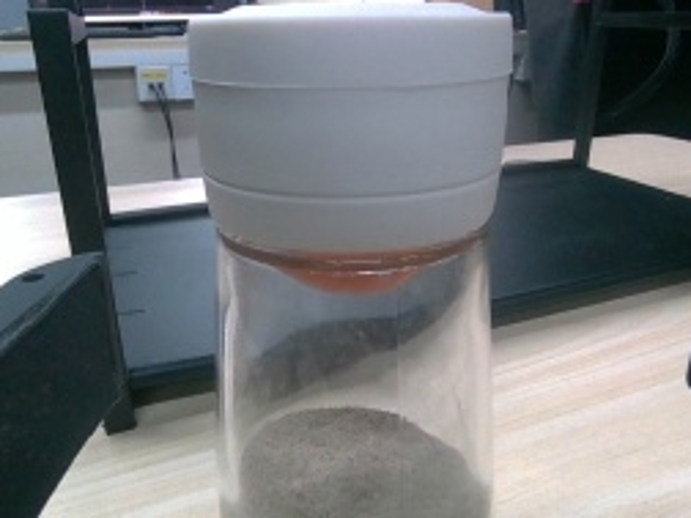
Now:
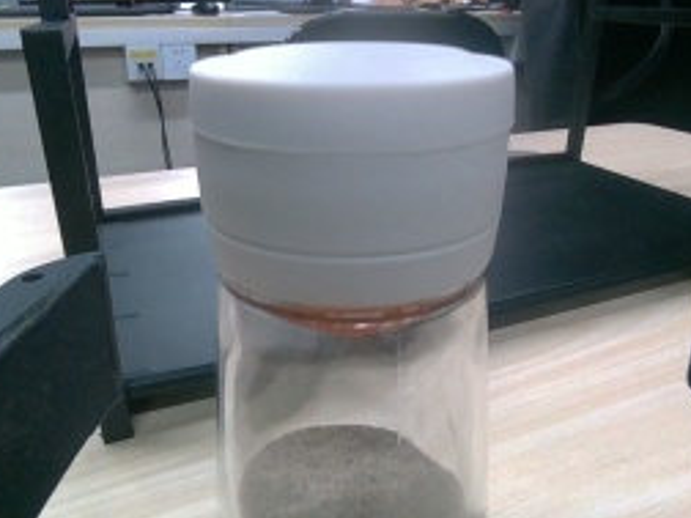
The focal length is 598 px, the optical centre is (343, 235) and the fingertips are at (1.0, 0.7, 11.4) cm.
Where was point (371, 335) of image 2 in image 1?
[373, 290]
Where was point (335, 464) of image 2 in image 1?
[338, 443]
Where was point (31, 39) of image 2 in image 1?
[35, 21]
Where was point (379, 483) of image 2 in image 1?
[383, 461]
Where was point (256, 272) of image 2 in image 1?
[254, 220]
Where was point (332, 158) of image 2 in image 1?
[329, 93]
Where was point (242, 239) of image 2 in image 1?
[239, 186]
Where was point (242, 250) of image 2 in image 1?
[239, 197]
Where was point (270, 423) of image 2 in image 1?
[271, 400]
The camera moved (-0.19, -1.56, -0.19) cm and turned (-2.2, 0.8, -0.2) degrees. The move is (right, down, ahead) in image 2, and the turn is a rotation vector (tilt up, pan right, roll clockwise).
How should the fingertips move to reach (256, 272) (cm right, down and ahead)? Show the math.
In image 1: (254, 220)
Lens distortion: small
Corrected for the turn = (254, 220) rotated by (2.2, -0.8, 0.2) degrees = (245, 197)
Disparity in y = 197 − 272 = -75 px
Pixels from centre = 197 − 235 = -38 px
Depth = (focal length × move down − pixels from centre × move ahead) / disparity = (598 × (-1.56) − (-38) × (-0.19)) / (-75) = (-932.88 − 7.22) / (-75) = -940.1 / (-75) = 12.5 cm
Right of the camera = (x − centre x) × depth / focal length = (256 − 343) × 12.5 / 598 = -1.8 cm
Down from the camera = (y − centre y) × depth / focal length = (272 − 235) × 12.5 / 598 = 0.8 cm
Offset = (right, down, depth) − fingertips = (-1.8, 0.8, 12.5) − (1.0, 0.7, 11.4) = (-2.8, 0.1, 1.1) cm
Between the fingers? maybe
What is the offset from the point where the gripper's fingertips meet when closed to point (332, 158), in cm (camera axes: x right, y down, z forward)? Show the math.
In image 1: (329, 93)
Lens distortion: small
Corrected for the turn = (329, 93) rotated by (2.2, -0.8, 0.2) degrees = (321, 68)
Disparity in y = 68 − 158 = -90 px
Pixels from centre = 68 − 235 = -167 px
Depth = (focal length × move down − pixels from centre × move ahead) / disparity = (598 × (-1.56) − (-167) × (-0.19)) / (-90) = (-932.88 − 31.73) / (-90) = -964.61 / (-90) = 10.7 cm
Right of the camera = (x − centre x) × depth / focal length = (332 − 343) × 10.7 / 598 = -0.2 cm
Down from the camera = (y − centre y) × depth / focal length = (158 − 235) × 10.7 / 598 = -1.4 cm
Offset = (right, down, depth) − fingertips = (-0.2, -1.4, 10.7) − (1.0, 0.7, 11.4) = (-1.2, -2.1, -0.7) cm
Between the fingers? no
